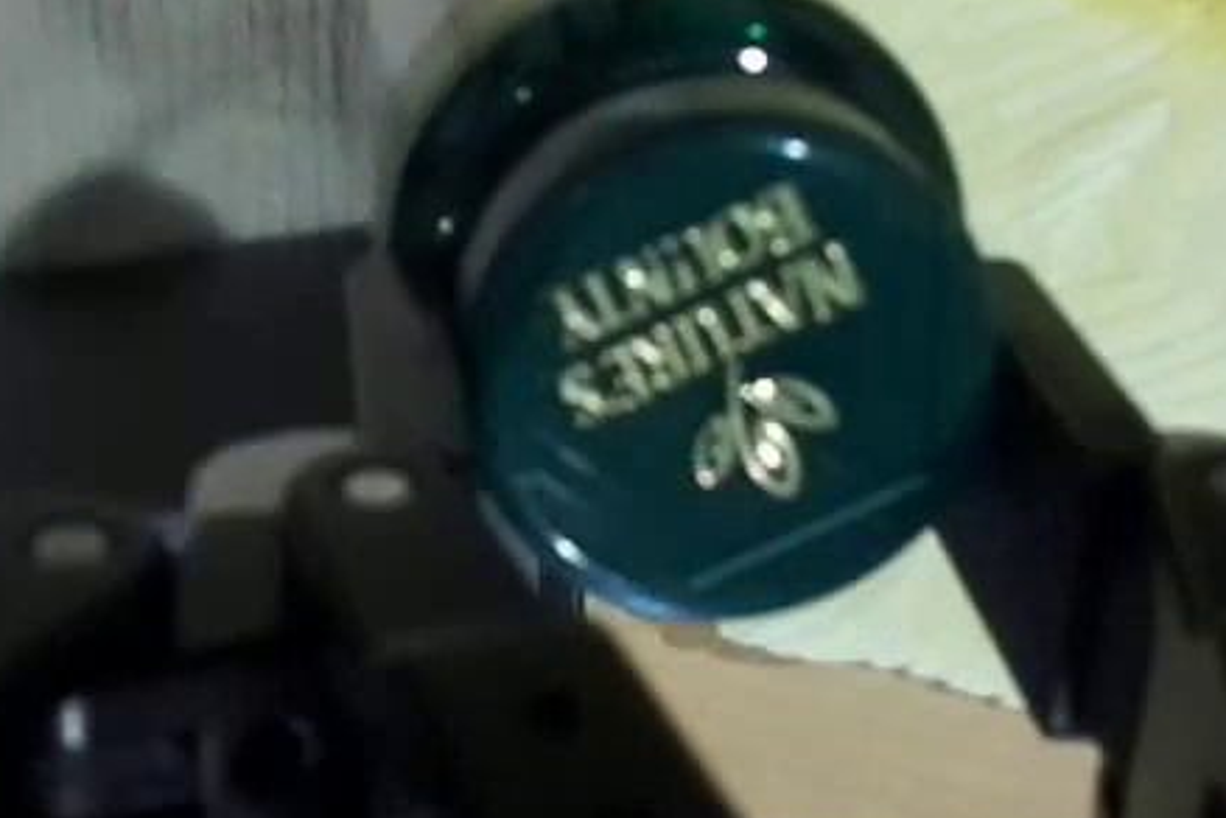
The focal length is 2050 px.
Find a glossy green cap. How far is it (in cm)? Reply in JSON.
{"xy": [723, 320], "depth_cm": 14.9}
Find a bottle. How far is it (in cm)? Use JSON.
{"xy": [673, 208], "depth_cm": 14.7}
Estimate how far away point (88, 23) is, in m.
0.39
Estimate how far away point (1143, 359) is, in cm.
48.0
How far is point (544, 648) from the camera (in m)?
0.10
